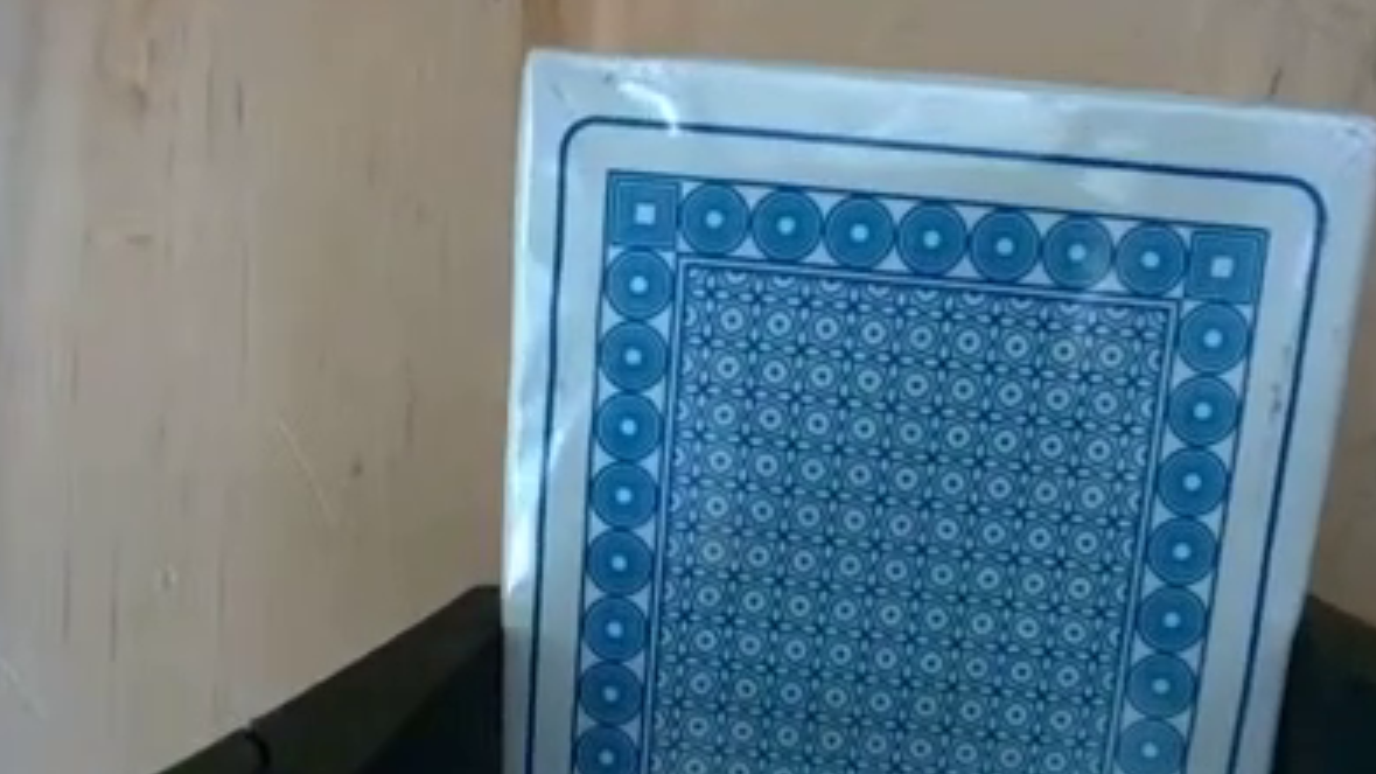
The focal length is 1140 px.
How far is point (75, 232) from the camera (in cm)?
9.6
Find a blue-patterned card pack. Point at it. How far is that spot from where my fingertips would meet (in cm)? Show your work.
Where the fingertips would meet: at (874, 626), depth ~ 11.0 cm
Blue-patterned card pack: at (919, 632), depth ~ 8.8 cm
Ahead = object depth - fingertip depth = 8.8 - 11.0 = -2.2 cm
Right of the fingertips ~ 0.2 cm
Down from the fingertips ~ -0.3 cm
Total distance = sqrt(ahead**2 + right**2 + down**2) = sqrt((-2.2)**2 + 0.2**2 + (-0.3)**2) = 2.2 cm
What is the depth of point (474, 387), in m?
0.097
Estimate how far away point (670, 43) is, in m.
0.091
